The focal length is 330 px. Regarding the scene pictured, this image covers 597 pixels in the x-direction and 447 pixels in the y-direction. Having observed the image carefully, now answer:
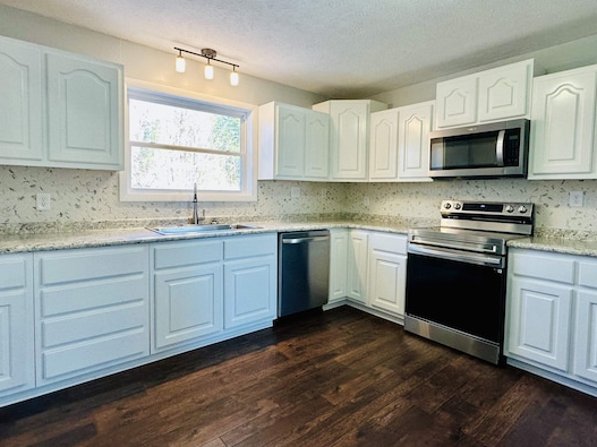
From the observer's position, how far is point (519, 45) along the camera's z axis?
2.54 metres

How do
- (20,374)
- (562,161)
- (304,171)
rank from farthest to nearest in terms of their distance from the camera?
(304,171), (562,161), (20,374)

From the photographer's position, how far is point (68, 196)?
2457 mm

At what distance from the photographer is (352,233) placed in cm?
345

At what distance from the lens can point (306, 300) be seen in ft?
10.6

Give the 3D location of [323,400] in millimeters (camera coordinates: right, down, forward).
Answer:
(148, 1037, 1998)

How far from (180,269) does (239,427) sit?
112 centimetres

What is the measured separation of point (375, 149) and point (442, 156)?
81 cm

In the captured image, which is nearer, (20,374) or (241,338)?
(20,374)

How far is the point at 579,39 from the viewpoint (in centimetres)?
238

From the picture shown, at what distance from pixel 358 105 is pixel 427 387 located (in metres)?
2.74

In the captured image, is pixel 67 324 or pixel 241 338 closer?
pixel 67 324

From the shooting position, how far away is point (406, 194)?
3.64 meters

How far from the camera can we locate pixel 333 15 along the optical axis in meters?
2.13

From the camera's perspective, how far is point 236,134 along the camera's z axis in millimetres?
3397

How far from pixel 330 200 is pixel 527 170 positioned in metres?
2.18

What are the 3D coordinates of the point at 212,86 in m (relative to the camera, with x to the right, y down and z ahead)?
(-0.82, -1.31, 3.08)

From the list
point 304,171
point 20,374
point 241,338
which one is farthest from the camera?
point 304,171

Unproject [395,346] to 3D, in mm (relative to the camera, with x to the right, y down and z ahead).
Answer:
(785, 986, 2692)

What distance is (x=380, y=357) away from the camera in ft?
8.30

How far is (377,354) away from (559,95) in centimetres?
229

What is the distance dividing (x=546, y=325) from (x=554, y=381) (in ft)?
1.26
